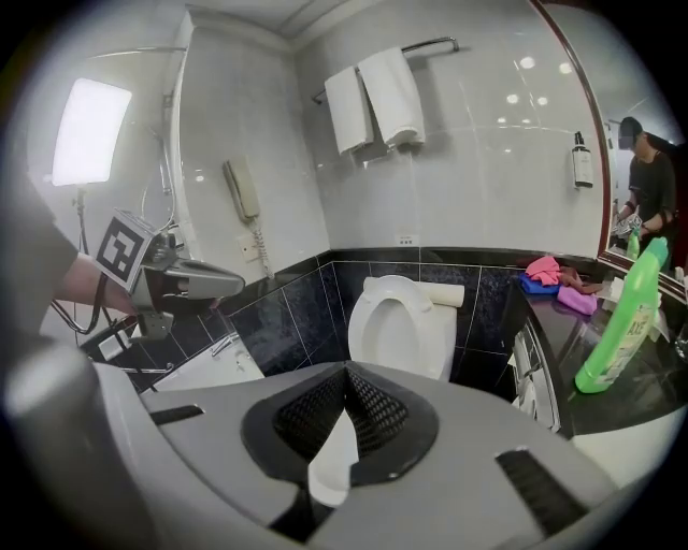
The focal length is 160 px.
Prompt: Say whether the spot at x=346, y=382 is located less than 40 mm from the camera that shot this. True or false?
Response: false

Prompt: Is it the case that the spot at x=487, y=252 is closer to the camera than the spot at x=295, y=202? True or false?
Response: true

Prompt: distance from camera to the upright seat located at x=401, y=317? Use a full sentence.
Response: The depth at the upright seat located at x=401, y=317 is 506 mm.

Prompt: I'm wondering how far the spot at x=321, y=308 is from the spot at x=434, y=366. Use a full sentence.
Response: The spot at x=321, y=308 lies at a distance from the spot at x=434, y=366 of about 598 mm.

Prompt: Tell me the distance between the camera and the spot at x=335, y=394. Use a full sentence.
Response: Seen from the camera, the spot at x=335, y=394 lies at a depth of 88 mm.

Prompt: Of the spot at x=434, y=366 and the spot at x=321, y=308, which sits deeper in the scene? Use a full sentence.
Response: Of the spot at x=434, y=366 and the spot at x=321, y=308, the one with the larger depth is the spot at x=321, y=308.

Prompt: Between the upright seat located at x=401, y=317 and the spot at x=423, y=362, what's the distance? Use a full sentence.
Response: The estimated distance from the spot at x=423, y=362 to the upright seat located at x=401, y=317 is 158 mm.

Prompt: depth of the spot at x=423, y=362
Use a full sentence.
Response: The range from the camera to the spot at x=423, y=362 is 439 mm.

